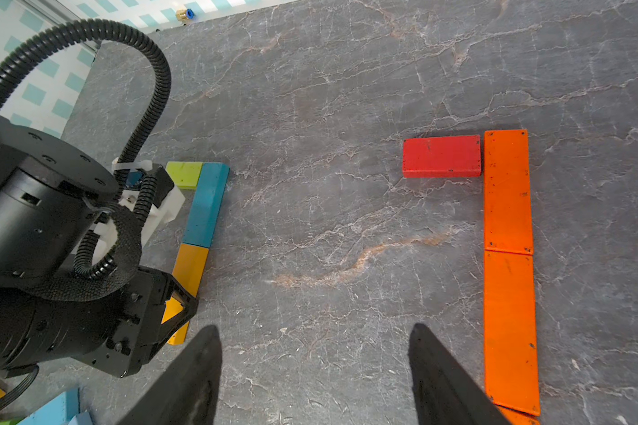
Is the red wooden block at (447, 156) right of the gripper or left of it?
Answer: right
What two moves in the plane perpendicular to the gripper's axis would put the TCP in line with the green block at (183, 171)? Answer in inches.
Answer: 6 to the left / 3 down
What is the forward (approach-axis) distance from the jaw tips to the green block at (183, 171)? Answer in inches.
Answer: 11
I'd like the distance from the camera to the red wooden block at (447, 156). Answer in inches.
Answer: 10
